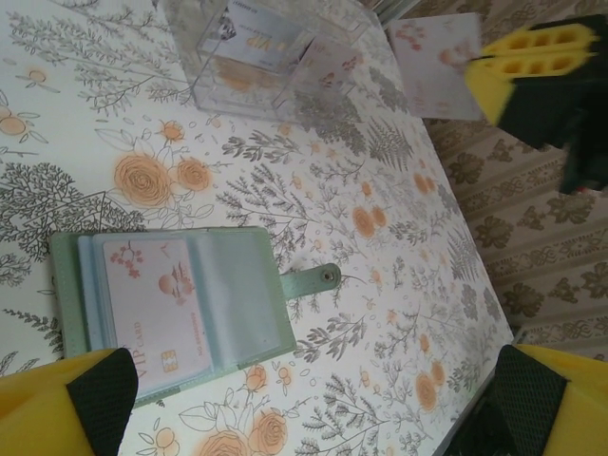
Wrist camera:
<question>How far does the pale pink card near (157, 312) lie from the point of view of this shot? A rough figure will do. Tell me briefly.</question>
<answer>Measured from the camera, the pale pink card near (157, 312) is 23cm away.</answer>
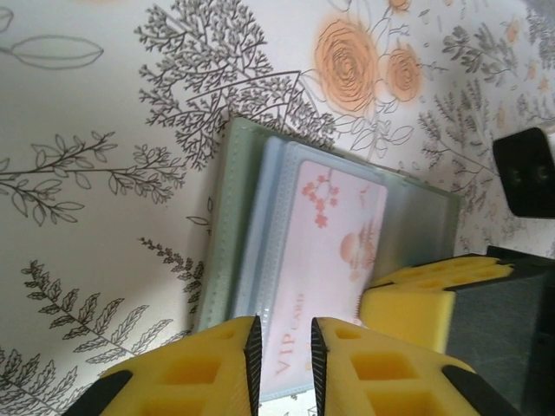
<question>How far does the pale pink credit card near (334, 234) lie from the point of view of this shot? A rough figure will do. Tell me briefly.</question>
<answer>Measured from the camera, the pale pink credit card near (334, 234) is 14cm away.</answer>
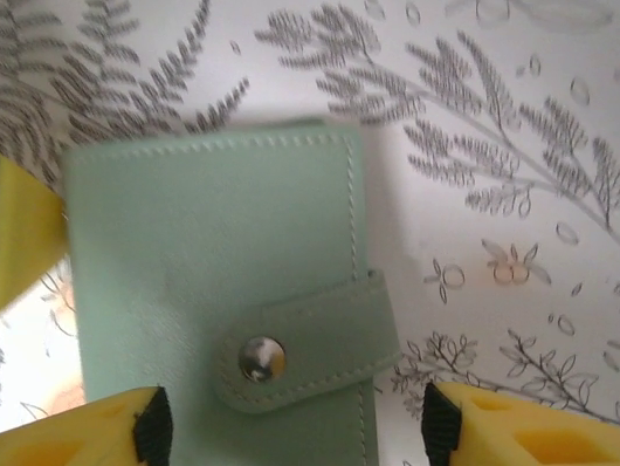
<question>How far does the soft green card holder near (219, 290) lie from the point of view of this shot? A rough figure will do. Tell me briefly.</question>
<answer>Measured from the camera, the soft green card holder near (219, 290) is 11cm away.</answer>
